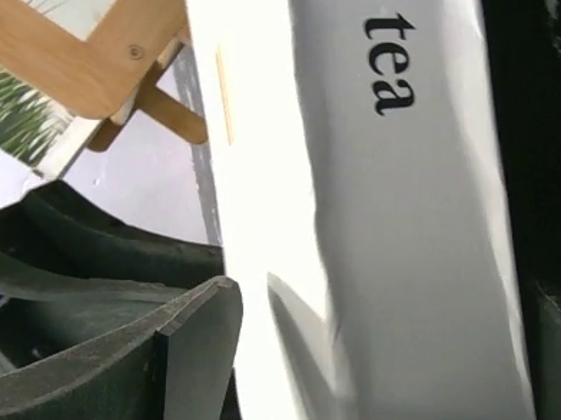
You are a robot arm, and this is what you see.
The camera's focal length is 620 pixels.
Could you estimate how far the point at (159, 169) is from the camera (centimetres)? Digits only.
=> 92.8
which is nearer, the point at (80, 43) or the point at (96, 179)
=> point at (80, 43)
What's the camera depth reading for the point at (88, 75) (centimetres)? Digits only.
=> 30.6
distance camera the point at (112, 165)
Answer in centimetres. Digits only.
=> 91.2
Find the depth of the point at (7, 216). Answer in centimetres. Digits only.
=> 30.2
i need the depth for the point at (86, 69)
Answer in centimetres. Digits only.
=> 30.4
